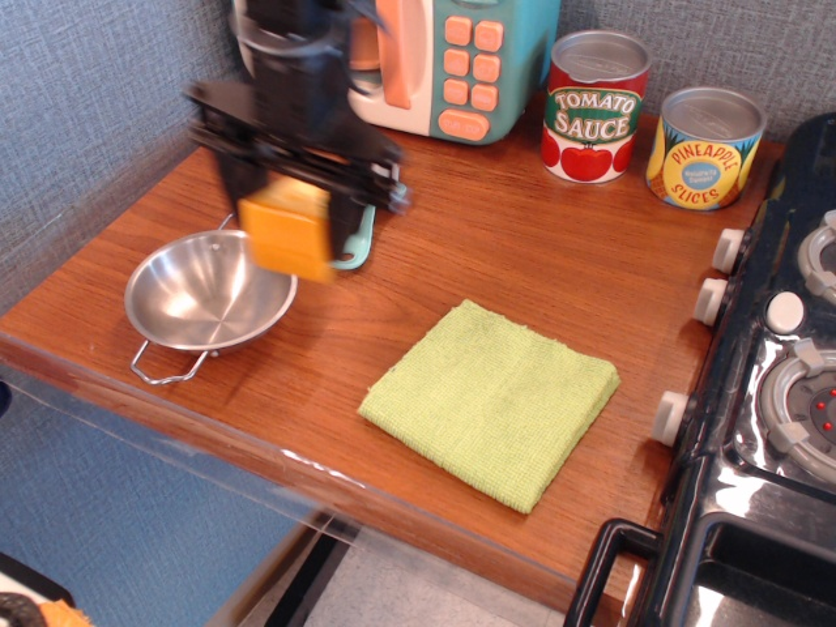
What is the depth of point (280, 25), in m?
0.30
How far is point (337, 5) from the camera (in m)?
0.29
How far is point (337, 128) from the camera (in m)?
0.34
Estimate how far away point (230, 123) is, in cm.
35.5
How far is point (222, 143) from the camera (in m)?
0.35
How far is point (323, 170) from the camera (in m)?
0.35
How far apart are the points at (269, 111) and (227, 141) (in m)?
0.03
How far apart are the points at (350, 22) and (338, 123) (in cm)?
4.2
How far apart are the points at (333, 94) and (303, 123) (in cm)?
1.9
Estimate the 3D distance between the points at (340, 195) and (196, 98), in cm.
7.8
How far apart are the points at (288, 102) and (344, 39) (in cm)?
3.4
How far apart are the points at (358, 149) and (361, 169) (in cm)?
1.1
